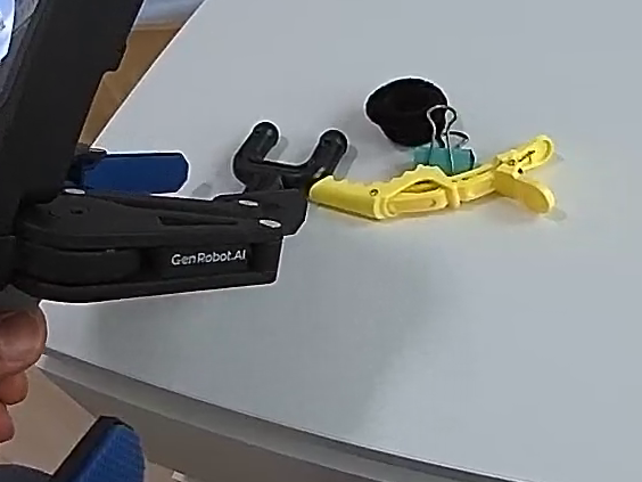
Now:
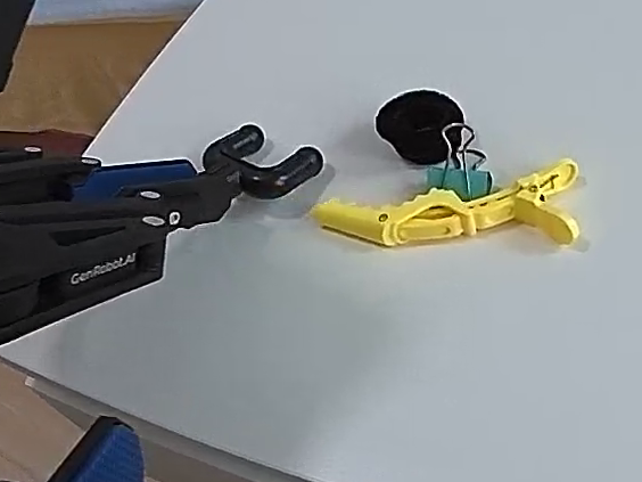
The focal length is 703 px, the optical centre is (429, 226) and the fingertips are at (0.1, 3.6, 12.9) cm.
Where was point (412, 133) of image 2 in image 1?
[399, 116]
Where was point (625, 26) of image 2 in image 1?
[598, 19]
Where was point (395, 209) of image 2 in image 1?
[385, 184]
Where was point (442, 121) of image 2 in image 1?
[426, 104]
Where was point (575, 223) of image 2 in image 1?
[551, 195]
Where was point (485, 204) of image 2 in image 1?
[467, 178]
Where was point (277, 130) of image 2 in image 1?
[284, 125]
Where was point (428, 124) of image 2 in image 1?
[414, 108]
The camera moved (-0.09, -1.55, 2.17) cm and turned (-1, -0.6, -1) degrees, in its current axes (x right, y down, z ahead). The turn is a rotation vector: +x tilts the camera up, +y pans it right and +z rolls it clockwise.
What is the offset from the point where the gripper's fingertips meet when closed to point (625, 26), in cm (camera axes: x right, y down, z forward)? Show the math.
Match in image 1: (598, 19)
Lens distortion: too large to triangulate
Estimated depth ≈ 33.6 cm
Right of the camera ≈ 9.9 cm
Down from the camera ≈ -10.1 cm
Offset = (right, down, depth) - fingertips = (9.9, -10.1, 33.6) - (0.1, 3.6, 12.9) = (9.8, -13.7, 20.7) cm
Would the fingertips close on that exact spot? no
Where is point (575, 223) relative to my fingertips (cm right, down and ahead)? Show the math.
Match in image 1: (551, 195)
Lens distortion: small
Corrected for the turn = (551, 195) rotated by (1, 0.6, 1) degrees = (559, 185)
Parallax in y = 185 - 223 = -38 px
Pixels from centre = 185 - 226 = -41 px
Depth = (focal length * move down - pixels from centre * move ahead) / parallax = (703 * (-1.55) - (-41) * 2.17) / (-38) = (-1089.65 - (-88.97)) / (-38) = -1000.68 / (-38) = 26.3 cm
Right of the camera = (x - centre x) * depth / focal length = (575 - 429) * 26.3 / 703 = 5.5 cm
Down from the camera = (y - centre y) * depth / focal length = (223 - 226) * 26.3 / 703 = -0.1 cm
Offset = (right, down, depth) - fingertips = (5.5, -0.1, 26.3) - (0.1, 3.6, 12.9) = (5.4, -3.7, 13.4) cm
Would the fingertips close on that exact spot? no
